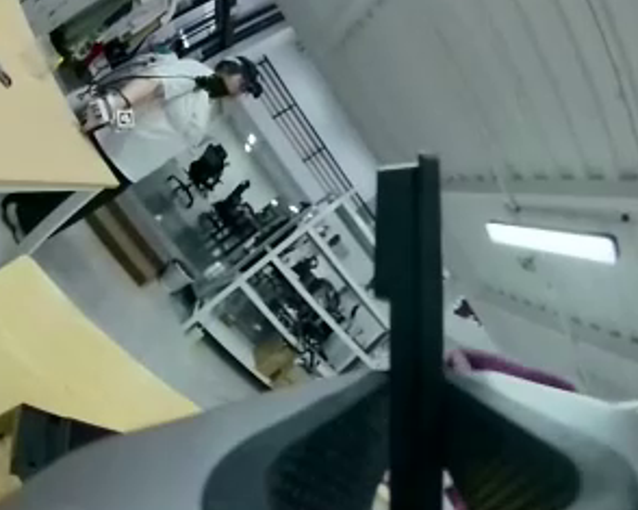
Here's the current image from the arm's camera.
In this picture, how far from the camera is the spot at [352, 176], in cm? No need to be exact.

I'd say 668 cm.

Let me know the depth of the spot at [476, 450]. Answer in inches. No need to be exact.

It's 3 in away.

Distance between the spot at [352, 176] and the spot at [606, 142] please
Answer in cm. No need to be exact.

Around 555 cm, point to point.

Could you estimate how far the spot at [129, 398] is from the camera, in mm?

The spot at [129, 398] sits about 533 mm away.

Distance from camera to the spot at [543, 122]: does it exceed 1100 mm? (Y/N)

Y

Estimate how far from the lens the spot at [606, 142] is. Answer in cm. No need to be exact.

Looks like 131 cm.

